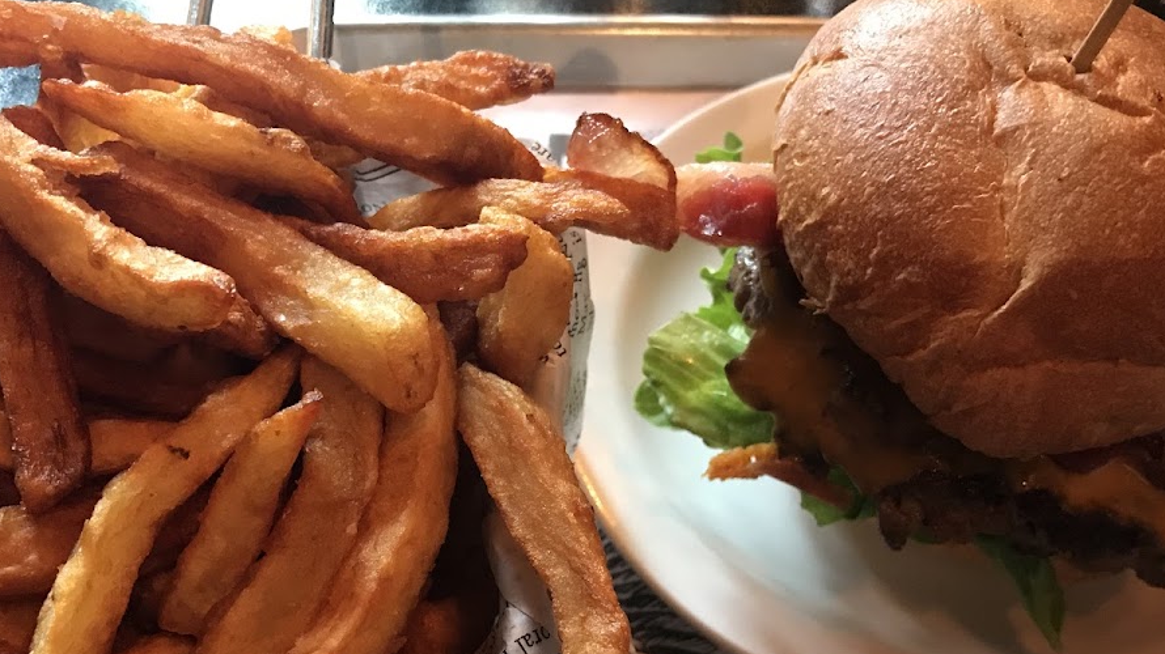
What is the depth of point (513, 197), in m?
0.20
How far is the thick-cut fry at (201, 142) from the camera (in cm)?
18.1
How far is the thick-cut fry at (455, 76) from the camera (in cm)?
21.5
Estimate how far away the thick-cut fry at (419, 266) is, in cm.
18.0
